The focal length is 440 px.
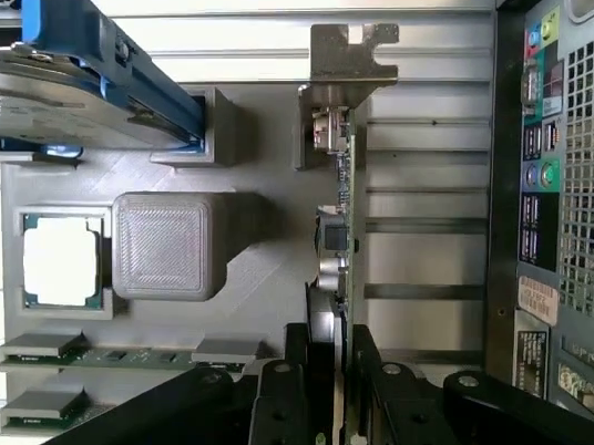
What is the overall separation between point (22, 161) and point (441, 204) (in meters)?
0.230

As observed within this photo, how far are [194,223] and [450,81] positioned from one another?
0.198 metres

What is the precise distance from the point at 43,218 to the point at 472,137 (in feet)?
0.828

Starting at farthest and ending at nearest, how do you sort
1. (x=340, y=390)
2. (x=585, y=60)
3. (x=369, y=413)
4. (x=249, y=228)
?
(x=249, y=228) > (x=585, y=60) > (x=340, y=390) > (x=369, y=413)

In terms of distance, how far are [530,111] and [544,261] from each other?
0.248 feet

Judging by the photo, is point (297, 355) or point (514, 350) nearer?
point (297, 355)

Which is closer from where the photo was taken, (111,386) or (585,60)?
(585,60)

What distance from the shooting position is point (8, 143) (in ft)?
0.750

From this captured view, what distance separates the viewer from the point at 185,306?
259 millimetres

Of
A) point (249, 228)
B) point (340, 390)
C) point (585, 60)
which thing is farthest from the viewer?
point (249, 228)

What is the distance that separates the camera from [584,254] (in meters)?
0.179

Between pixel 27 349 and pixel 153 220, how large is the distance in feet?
0.603

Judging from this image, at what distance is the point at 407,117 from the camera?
254 mm

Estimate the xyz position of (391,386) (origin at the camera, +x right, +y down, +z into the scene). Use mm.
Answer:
(22, 38, 101)

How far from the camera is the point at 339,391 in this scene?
0.435ft

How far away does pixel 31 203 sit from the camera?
259mm

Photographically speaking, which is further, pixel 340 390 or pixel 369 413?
pixel 340 390

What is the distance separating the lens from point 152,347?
0.261m

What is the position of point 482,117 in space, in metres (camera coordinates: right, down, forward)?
(0.107, -0.061, 0.251)

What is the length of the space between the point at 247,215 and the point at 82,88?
0.116 m

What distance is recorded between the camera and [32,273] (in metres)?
0.247

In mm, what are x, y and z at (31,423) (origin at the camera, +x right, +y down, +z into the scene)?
(-150, 113, 243)

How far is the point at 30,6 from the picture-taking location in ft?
0.296
